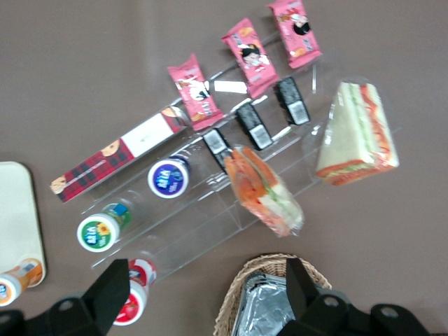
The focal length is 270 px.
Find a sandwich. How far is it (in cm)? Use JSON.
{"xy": [355, 136], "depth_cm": 31.5}
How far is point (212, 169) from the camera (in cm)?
53.8
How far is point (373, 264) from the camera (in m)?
0.585
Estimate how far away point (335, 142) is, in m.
0.356
